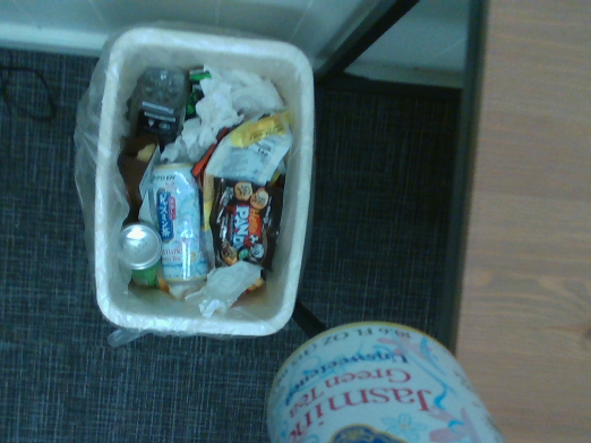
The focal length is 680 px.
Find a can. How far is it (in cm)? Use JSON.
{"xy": [140, 244], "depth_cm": 69.4}
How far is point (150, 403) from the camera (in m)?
0.903
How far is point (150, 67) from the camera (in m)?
0.672
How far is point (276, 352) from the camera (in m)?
0.910
